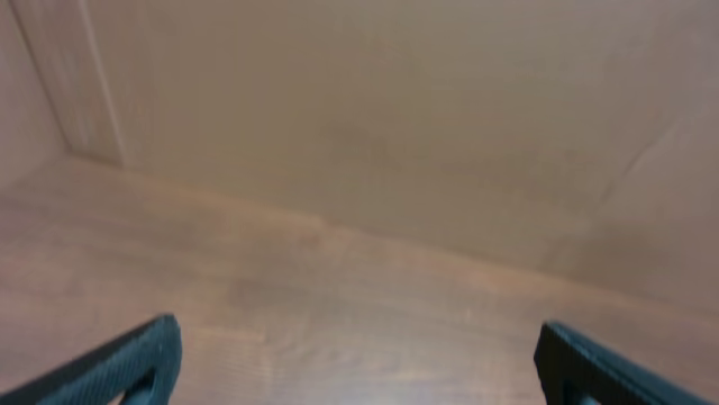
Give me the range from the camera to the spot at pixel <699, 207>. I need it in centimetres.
56.9 centimetres
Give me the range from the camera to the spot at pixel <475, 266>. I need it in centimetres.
68.1 centimetres
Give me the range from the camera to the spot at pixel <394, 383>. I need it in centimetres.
48.6 centimetres
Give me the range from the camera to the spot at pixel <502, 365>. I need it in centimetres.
54.0 centimetres
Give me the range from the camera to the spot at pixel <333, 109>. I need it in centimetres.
54.6 centimetres
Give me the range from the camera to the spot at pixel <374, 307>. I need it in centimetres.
56.8 centimetres
